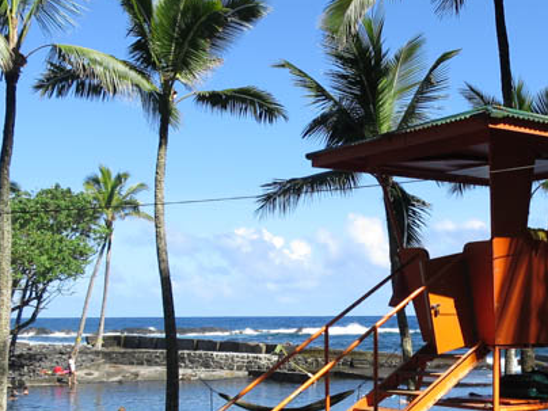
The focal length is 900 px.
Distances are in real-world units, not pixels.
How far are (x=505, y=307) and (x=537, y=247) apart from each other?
0.90 meters

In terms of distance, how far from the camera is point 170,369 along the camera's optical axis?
58.6ft

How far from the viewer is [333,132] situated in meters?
20.4

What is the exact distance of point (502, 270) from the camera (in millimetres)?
11061

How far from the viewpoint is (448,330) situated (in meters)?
11.5

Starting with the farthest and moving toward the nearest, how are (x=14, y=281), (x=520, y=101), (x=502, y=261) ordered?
(x=14, y=281), (x=520, y=101), (x=502, y=261)

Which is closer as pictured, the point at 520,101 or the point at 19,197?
the point at 520,101

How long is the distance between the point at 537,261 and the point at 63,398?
4161cm

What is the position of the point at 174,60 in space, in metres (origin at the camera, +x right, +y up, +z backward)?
(-1.89, 2.81, -17.93)

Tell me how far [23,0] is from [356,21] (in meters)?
6.11

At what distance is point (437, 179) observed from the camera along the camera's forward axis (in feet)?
45.1

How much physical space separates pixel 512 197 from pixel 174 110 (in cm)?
893

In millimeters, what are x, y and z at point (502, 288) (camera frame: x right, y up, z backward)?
(2867, -1038, -11058)

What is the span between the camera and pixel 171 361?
1799 cm

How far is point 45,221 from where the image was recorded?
50.3 m

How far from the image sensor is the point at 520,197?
1100 centimetres

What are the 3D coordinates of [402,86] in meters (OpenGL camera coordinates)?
(2.84, 2.63, -19.75)

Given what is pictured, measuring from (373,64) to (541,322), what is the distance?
932 cm

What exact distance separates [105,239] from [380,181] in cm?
4789

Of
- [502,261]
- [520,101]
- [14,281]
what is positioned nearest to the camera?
[502,261]

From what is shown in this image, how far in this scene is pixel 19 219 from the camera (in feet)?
163
